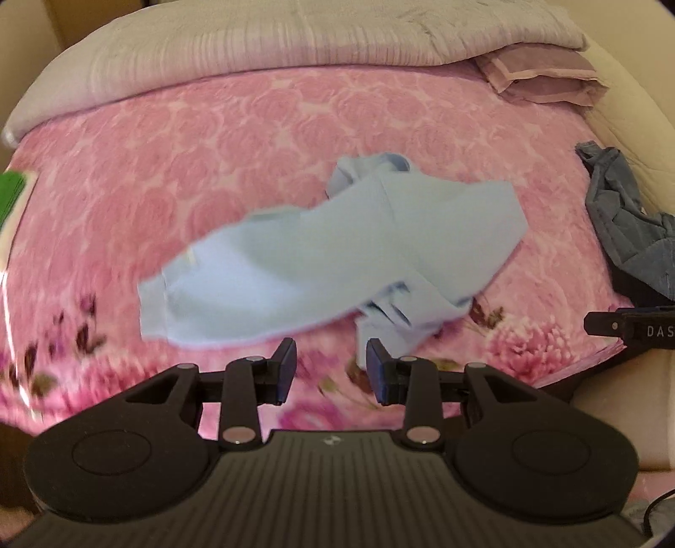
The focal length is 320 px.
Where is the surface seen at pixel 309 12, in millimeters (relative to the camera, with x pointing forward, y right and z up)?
(717, -60, 821)

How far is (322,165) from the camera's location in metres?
0.594

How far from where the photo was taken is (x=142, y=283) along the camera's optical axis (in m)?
0.460

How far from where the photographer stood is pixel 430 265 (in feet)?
1.437

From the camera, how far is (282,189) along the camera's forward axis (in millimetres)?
566

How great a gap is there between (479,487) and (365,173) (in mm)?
531

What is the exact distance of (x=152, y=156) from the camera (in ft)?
1.939

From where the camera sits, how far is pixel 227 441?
0.060m

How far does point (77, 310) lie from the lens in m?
0.434

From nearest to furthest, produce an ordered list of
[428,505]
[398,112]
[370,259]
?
[428,505] < [370,259] < [398,112]

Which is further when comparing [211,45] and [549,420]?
[211,45]

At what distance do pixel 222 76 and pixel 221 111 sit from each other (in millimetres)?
155

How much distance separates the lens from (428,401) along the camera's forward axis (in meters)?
0.077

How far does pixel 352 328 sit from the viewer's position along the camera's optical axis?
44.2 centimetres

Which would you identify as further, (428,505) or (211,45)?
(211,45)

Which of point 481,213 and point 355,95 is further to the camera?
point 355,95

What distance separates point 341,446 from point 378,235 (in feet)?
1.381

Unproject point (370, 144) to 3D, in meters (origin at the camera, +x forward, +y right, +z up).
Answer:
(0.626, 0.087, 0.284)

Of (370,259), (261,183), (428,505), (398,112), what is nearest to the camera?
(428,505)

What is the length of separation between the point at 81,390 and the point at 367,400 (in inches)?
17.89

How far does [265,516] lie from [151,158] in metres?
0.738

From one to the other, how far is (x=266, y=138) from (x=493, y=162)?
0.520m

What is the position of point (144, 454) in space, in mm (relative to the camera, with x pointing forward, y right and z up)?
(50, -38, -37)
